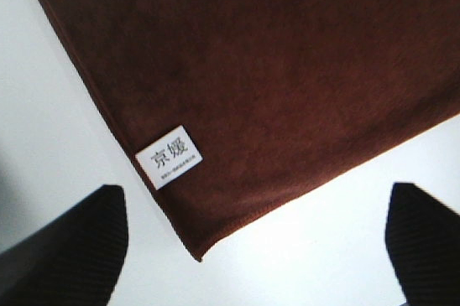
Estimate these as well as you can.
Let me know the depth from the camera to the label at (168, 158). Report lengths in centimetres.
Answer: Close to 27.0 cm.
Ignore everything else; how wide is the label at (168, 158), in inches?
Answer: It measures about 1.4 in.
